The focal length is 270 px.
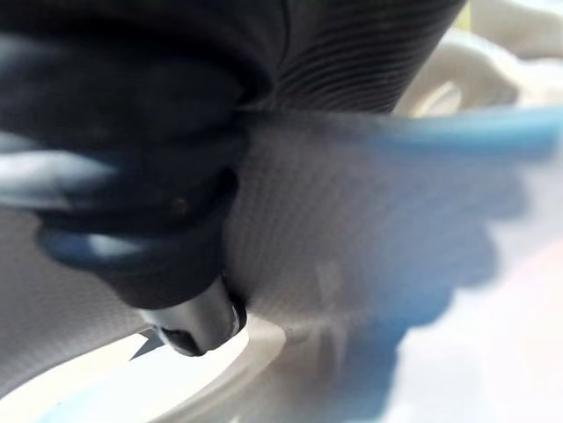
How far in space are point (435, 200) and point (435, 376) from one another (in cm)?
5.9

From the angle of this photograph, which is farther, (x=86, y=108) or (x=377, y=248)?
(x=377, y=248)

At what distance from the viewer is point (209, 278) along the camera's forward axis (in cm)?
7.5

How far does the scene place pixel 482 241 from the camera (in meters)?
0.11

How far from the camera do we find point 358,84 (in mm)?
61

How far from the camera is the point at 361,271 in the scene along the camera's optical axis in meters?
0.10

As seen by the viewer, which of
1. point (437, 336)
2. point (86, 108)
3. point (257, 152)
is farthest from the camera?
point (437, 336)

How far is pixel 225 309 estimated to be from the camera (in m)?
0.09

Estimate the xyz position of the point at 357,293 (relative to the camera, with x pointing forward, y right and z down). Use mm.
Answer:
(102, 32, 28)

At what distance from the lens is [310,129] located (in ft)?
0.21

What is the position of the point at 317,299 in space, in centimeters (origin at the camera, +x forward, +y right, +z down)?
(10.5, 1.7, 3.1)

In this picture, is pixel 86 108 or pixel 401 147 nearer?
pixel 86 108

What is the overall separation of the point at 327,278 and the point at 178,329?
0.179ft

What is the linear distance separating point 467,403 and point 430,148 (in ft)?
0.25

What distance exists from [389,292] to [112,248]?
92 millimetres

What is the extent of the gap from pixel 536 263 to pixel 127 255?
143mm

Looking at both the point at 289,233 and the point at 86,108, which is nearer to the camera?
the point at 86,108

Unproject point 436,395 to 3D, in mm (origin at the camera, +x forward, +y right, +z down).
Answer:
(85, 53, 57)

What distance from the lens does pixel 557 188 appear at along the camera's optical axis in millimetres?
95

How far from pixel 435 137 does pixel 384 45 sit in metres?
0.04

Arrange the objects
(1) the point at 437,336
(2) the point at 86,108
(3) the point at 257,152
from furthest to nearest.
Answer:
(1) the point at 437,336 > (3) the point at 257,152 > (2) the point at 86,108

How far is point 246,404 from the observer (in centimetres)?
12.0

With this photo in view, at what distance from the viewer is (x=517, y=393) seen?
7.4 cm
